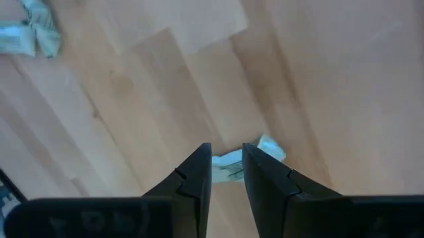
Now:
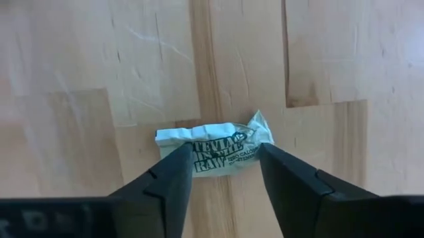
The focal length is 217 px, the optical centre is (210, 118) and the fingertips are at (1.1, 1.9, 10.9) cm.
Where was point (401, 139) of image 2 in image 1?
out of view
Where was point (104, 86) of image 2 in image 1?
[167, 26]
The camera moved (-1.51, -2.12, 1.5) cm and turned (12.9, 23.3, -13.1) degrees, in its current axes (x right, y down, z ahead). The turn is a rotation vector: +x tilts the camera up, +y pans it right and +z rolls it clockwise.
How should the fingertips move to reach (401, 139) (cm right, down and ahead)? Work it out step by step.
Same point in image 1: out of view, so can't triangulate
Estimated depth ≈ 11.3 cm
Right of the camera ≈ 10.1 cm
Down from the camera ≈ 1.1 cm
From the fingertips = (right, down, depth) − fingertips = (10.1, 1.1, 11.3) − (1.1, 1.9, 10.9) = (9.0, -0.8, 0.4) cm
Would the fingertips close on that exact spot? no
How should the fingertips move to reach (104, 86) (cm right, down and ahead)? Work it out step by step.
Same point in image 1: (167, 26)
Lens distortion: small
Without the rotation = (167, 26) rotated by (-12.9, -23.3, 13.1) degrees = (90, 52)
Shift in y = 52 − 86 = -34 px
Pixels from centre = 52 − 118 = -66 px
Depth = (focal length × move down − pixels from centre × move ahead) / shift = (217 × (-2.12) − (-66) × 1.5) / (-34) = (-460.04 − (-99)) / (-34) = -361.04 / (-34) = 10.6 cm
Right of the camera = (x − centre x) × depth / focal length = (104 − 210) × 10.6 / 217 = -5.2 cm
Down from the camera = (y − centre y) × depth / focal length = (86 − 118) × 10.6 / 217 = -1.6 cm
From the fingertips = (right, down, depth) − fingertips = (-5.2, -1.6, 10.6) − (1.1, 1.9, 10.9) = (-6.3, -3.5, -0.3) cm
Would the fingertips close on that exact spot? no
